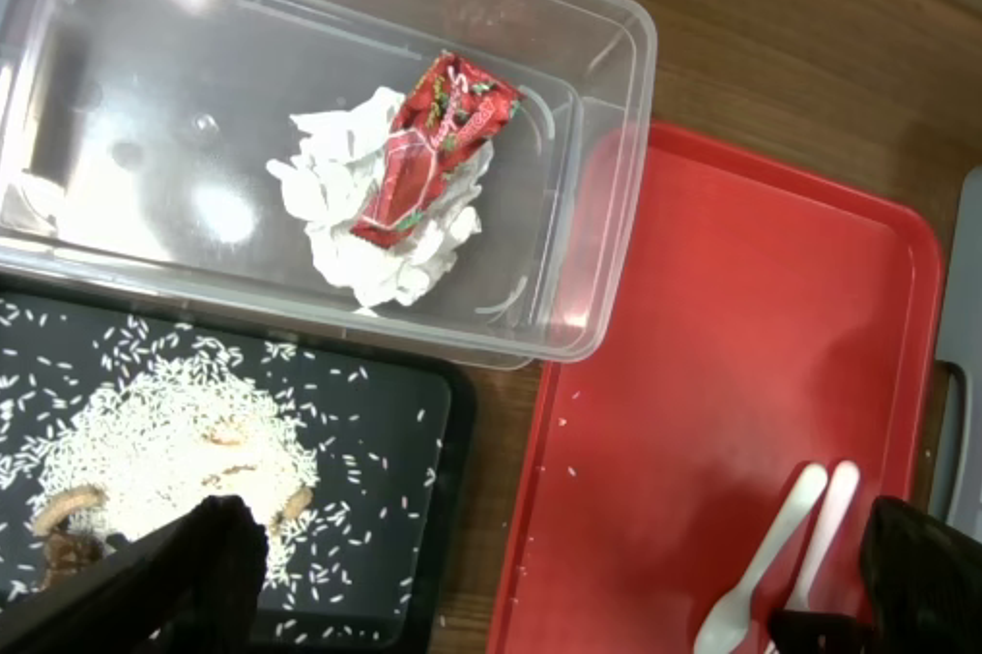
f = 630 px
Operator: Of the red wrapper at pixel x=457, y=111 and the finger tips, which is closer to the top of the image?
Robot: the red wrapper at pixel x=457, y=111
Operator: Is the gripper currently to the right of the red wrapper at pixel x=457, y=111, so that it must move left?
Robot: yep
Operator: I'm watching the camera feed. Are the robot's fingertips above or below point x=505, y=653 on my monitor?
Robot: above
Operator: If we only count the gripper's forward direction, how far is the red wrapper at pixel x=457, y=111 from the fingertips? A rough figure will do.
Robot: roughly 31 cm
